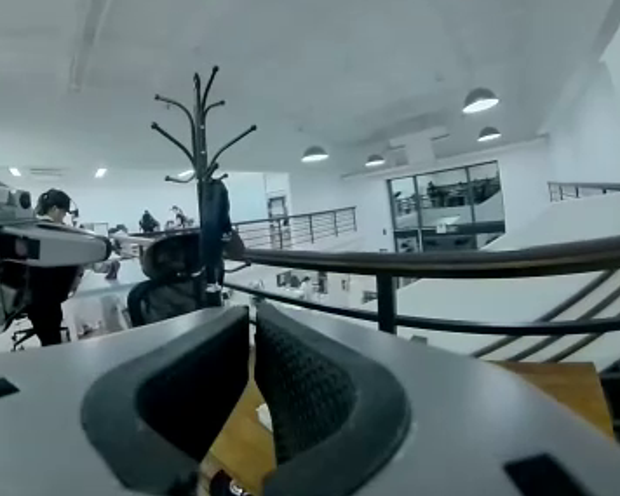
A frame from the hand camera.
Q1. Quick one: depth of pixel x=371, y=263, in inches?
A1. 37.7 inches

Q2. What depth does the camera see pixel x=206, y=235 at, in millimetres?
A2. 767 millimetres

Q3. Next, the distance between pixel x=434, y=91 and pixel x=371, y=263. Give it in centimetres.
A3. 515.9 centimetres

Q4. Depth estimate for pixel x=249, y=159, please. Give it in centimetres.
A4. 499.4 centimetres

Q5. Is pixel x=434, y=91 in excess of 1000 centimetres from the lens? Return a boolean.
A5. false

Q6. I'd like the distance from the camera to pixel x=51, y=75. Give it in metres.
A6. 1.986 metres

